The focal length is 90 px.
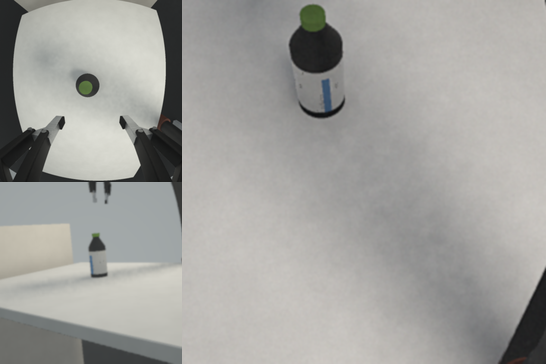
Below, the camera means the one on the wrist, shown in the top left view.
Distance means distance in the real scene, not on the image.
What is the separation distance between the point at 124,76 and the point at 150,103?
18.4 centimetres

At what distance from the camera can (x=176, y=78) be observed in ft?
3.961

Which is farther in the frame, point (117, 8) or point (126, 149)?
point (126, 149)

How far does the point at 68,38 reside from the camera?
344mm

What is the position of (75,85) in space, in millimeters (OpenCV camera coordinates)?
(-65, -22, 376)

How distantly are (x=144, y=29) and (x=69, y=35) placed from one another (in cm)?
34.9

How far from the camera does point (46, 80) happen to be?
378mm

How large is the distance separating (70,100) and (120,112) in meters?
0.225

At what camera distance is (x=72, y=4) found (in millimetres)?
310

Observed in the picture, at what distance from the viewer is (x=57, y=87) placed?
14.98 inches

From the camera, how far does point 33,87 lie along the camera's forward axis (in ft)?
1.271

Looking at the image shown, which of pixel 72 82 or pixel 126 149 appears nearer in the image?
pixel 72 82

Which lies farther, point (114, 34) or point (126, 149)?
point (126, 149)

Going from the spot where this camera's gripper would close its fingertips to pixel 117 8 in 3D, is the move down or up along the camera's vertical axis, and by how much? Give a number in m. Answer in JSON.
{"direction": "up", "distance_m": 0.426}

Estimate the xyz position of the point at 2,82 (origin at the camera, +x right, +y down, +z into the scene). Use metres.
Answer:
(-1.994, -0.187, 1.394)

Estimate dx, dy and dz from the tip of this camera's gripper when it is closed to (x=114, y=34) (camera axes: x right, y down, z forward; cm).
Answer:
(10.0, -27.0, 23.3)

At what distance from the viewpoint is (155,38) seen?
320mm

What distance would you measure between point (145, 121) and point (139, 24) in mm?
478

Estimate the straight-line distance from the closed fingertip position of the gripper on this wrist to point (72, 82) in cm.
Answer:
29.3

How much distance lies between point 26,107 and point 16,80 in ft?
0.517

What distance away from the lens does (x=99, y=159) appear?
0.440 meters

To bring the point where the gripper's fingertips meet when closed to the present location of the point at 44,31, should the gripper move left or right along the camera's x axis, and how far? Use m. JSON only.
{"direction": "left", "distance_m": 0.226}

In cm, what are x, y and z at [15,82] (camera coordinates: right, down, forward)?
(-41.4, -4.6, 38.9)

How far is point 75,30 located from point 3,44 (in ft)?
7.532

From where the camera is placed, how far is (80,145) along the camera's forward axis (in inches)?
16.72
